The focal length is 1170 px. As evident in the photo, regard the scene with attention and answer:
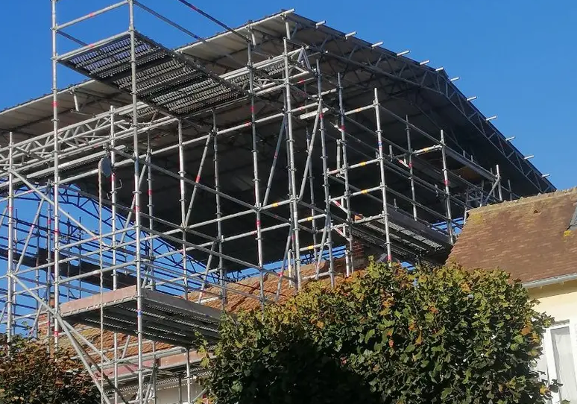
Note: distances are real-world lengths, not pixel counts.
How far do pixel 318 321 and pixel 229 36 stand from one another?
7399 mm

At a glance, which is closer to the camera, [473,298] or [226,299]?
[473,298]

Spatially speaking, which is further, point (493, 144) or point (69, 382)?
point (493, 144)

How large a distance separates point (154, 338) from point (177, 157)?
7212 mm

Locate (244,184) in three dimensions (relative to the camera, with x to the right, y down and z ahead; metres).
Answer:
(-0.97, -0.38, 25.42)

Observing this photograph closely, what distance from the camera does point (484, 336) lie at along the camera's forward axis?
13.3m

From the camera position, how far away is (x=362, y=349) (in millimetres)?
13887

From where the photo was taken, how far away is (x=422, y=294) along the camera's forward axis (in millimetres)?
13855

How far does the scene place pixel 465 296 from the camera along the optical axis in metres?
13.8

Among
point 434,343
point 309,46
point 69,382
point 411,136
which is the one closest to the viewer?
point 434,343

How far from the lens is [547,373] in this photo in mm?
16526

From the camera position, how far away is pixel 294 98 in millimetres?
21220

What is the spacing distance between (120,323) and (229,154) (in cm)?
723

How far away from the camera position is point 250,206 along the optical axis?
19140 millimetres

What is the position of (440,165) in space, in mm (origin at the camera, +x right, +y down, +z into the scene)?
(3308, -805, 25387)

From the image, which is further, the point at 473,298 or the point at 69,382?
the point at 69,382

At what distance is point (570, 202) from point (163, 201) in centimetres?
1058

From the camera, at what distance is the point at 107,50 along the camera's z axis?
59.5ft

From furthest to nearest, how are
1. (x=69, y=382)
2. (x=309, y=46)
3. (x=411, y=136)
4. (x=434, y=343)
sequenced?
1. (x=411, y=136)
2. (x=309, y=46)
3. (x=69, y=382)
4. (x=434, y=343)

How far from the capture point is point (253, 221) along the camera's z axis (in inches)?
1078

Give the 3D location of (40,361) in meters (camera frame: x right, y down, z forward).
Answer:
(-3.51, 2.25, 16.55)

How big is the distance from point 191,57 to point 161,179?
216 inches

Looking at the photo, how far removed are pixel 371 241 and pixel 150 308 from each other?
20.9ft
